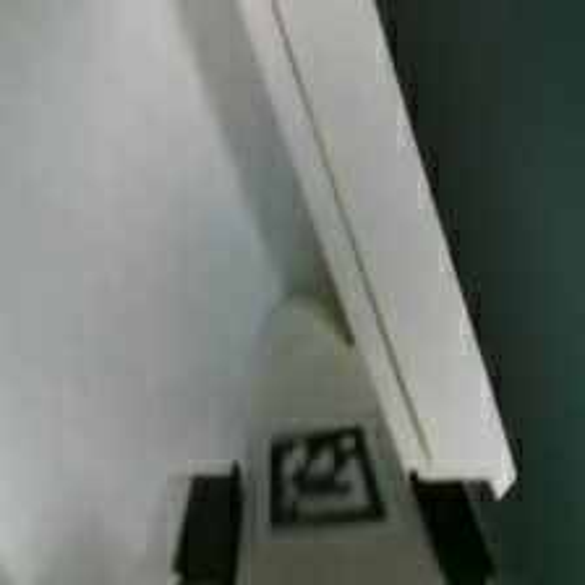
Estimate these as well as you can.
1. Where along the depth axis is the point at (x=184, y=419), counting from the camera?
13.6 cm
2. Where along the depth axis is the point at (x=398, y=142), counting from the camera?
10.5 cm
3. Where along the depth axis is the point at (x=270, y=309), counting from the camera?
13.4 cm
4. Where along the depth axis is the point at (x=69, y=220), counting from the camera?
12.3 cm
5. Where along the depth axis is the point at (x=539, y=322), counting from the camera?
15.0 cm
